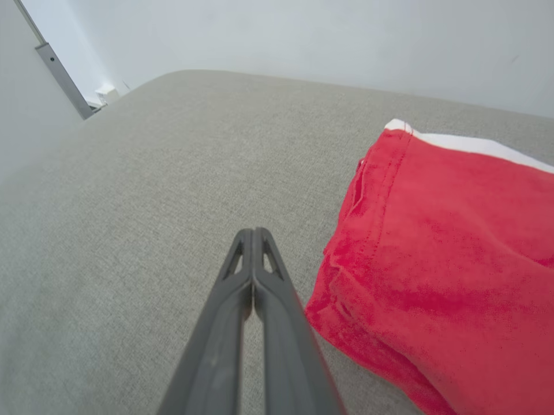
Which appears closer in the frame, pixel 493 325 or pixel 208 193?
pixel 493 325

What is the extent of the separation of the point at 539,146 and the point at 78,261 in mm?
415

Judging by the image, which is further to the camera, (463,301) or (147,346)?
(147,346)

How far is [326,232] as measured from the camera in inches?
8.19

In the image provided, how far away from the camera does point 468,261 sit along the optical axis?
0.12m

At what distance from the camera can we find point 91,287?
223mm

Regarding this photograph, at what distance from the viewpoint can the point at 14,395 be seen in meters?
0.19

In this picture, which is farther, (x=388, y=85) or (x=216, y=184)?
(x=388, y=85)

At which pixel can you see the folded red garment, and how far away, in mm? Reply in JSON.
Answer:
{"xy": [470, 259], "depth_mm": 125}

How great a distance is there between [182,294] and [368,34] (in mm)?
502

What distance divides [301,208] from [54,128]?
3.659 feet

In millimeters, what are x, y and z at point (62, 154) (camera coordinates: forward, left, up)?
(389, 307, 76)

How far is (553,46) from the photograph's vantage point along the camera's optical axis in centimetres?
37.3

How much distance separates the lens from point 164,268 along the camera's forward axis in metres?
0.22

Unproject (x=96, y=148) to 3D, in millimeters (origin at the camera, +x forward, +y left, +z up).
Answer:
(373, 244, 80)

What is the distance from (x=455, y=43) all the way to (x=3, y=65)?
1161mm

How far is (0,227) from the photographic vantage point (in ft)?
1.02

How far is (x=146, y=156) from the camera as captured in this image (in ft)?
1.07
